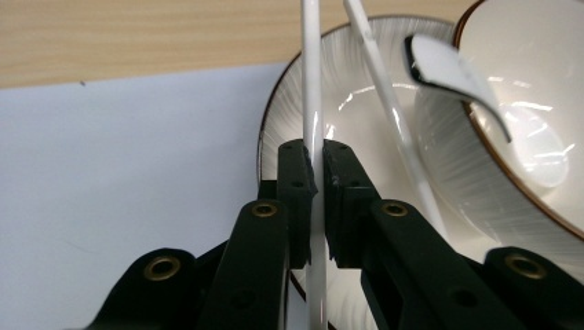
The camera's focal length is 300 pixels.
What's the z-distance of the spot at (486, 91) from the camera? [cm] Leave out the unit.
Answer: 9.8
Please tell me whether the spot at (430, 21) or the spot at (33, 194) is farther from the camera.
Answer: spot at (430, 21)
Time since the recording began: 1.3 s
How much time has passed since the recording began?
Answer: 1.3 s
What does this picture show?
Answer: A black gripper holds a thin white stick over pale dishes with brown rims, beside a white sheet on a light wooden surface.
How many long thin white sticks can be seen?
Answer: Two
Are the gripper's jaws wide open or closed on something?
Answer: The jaws are closed on a thin white stick.
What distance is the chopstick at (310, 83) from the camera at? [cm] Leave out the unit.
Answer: 10.4
